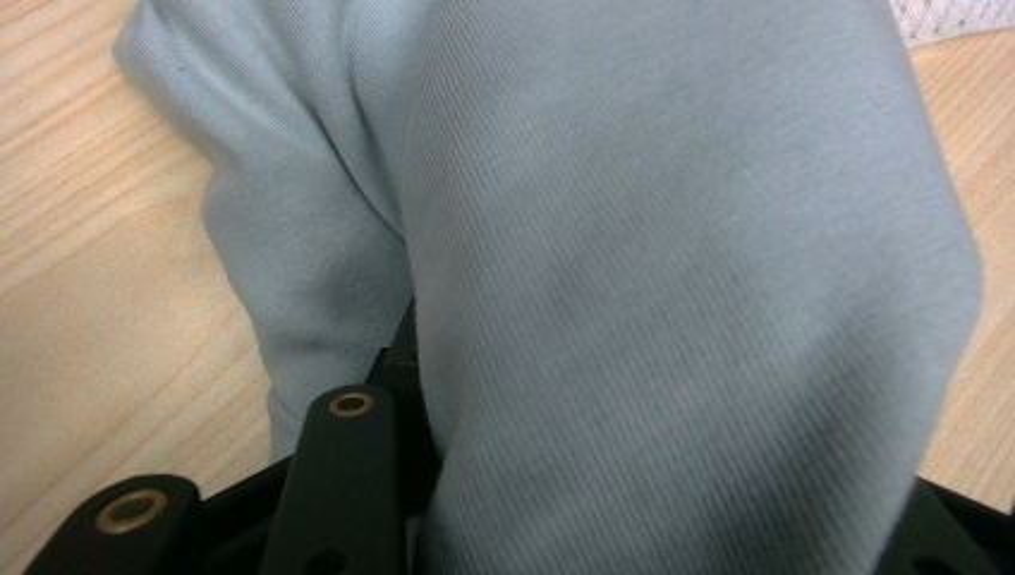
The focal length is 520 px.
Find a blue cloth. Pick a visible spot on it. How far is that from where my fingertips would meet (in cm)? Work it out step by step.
Where the fingertips would meet: pixel (551, 322), depth ≈ 11.4 cm
Blue cloth: pixel (671, 240), depth ≈ 6.5 cm
Forward = object depth - fingertip depth = 6.5 - 11.4 = -4.9 cm
Right of the fingertips ≈ 1.1 cm
Down from the fingertips ≈ -1.3 cm
Total distance = sqrt(forward^2 + right^2 + down^2) = sqrt((-4.9)^2 + 1.1^2 + (-1.3)^2) = 5.2 cm
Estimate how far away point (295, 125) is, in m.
0.10
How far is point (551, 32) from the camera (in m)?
0.07
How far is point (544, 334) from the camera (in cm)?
6.6
